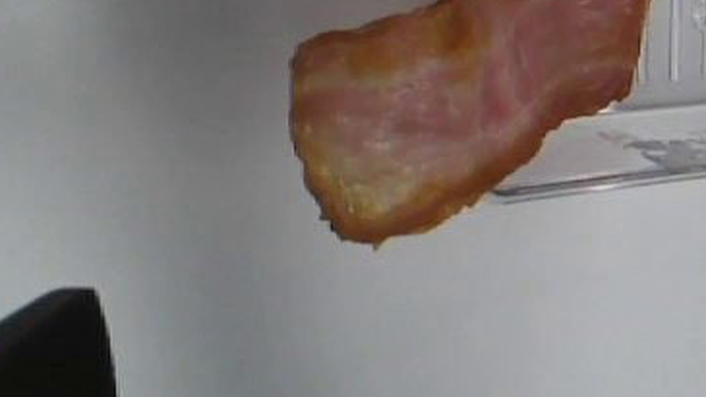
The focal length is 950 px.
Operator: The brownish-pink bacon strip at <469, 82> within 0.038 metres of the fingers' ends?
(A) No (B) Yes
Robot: (A) No
